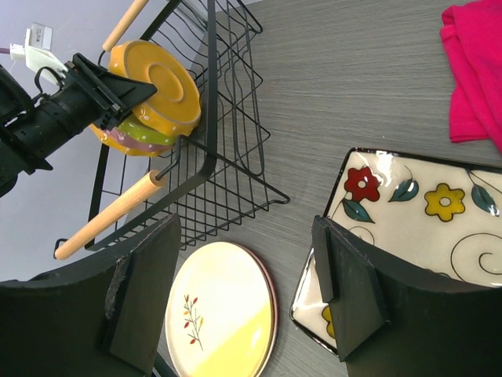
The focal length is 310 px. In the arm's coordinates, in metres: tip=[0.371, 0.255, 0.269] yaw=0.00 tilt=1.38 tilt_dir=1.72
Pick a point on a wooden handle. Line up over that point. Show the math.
Wooden handle: pixel (147, 186)
Spot straight below the gripper: (394, 286)
Offset right in the image ≈ -0.143 m
Offset up in the image ≈ 0.076 m
Image right, in the arm's axes = (cos(yaw), sin(yaw)) = (cos(0.00), sin(0.00)) = (1.000, 0.000)
Image up, in the arm's axes = (-sin(yaw), cos(yaw)) = (0.000, 1.000)
Move = offset right × image right + offset up × image up = -0.143 × (1.000, 0.000) + 0.076 × (0.000, 1.000) = (-0.143, 0.076) m
New position = tip + move = (0.371, 0.255) + (-0.143, 0.076) = (0.228, 0.331) m
Length of the move = √((-0.143)² + 0.076²) = 0.162 m
Lined up already (within 0.02 m)? 0.162 ≥ 0.02, so no
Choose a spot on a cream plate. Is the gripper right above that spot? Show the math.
Cream plate: pixel (222, 305)
Spot straight below the gripper: (394, 286)
Offset right in the image ≈ -0.235 m
Offset up in the image ≈ -0.008 m
Image right, in the arm's axes = (cos(yaw), sin(yaw)) = (cos(0.00), sin(0.00)) = (1.000, 0.000)
Image up, in the arm's axes = (-sin(yaw), cos(yaw)) = (0.000, 1.000)
Move = offset right × image right + offset up × image up = -0.235 × (1.000, 0.000) + (-0.008) × (0.000, 1.000) = (-0.235, -0.008) m
New position = tip + move = (0.371, 0.255) + (-0.235, -0.008) = (0.136, 0.247) m
Length of the move = √((-0.235)² + (-0.008)²) = 0.235 m
Lined up (within 0.02 m)? 0.235 ≥ 0.02, so no
